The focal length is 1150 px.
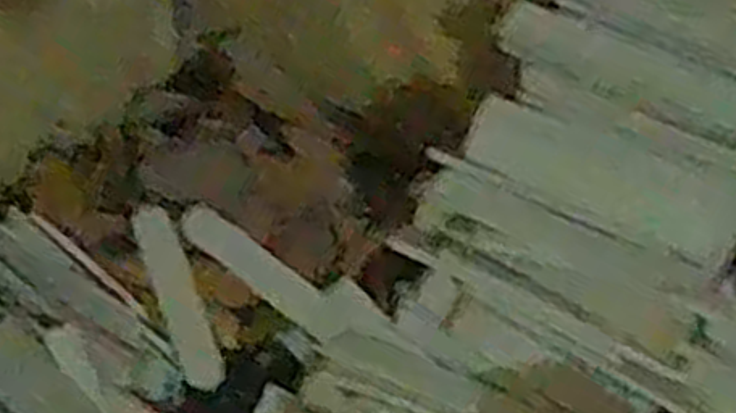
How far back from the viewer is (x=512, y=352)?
48.8cm

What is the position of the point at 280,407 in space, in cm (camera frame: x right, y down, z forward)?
(-3.8, 8.8, 50.1)

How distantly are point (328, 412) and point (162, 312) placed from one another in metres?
0.087

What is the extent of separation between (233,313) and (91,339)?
71mm

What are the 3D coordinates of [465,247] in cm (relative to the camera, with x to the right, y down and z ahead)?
(4.1, 1.8, 49.9)

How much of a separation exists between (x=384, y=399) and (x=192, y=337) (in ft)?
0.296

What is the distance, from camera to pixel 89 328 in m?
0.481

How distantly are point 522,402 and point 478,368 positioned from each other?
23 mm

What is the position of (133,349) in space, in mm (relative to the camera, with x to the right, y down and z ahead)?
(-102, 62, 491)

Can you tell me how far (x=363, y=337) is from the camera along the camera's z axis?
51.2cm

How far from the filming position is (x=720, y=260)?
1.663 ft

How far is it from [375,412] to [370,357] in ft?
0.085

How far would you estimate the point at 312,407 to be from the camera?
498mm

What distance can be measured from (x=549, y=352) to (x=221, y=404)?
0.465 feet

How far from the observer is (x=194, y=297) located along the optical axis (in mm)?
520

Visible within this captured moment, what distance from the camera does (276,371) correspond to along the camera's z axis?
513 mm

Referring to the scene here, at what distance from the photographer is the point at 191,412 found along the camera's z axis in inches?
19.26

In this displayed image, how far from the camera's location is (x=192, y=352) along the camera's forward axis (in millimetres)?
506
